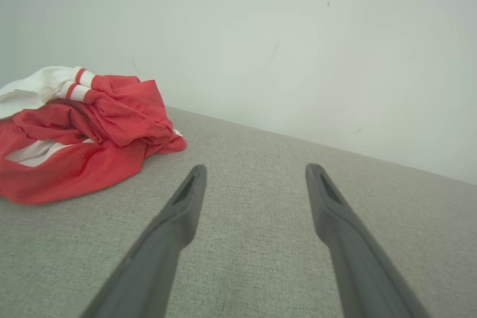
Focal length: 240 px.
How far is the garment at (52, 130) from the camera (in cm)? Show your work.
Actual span ≈ 11.6 cm
Edge pixels: (28, 76), (81, 194)
Span in the image = √((81 - 28)² + (194 - 76)²) = 129 px
Distance from the camera = focal length × actual span / span in the image = 240 × 11.6 / 129 = 21.6 cm
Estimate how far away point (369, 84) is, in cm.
58.0
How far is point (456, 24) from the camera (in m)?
0.504
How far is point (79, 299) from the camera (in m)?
0.174
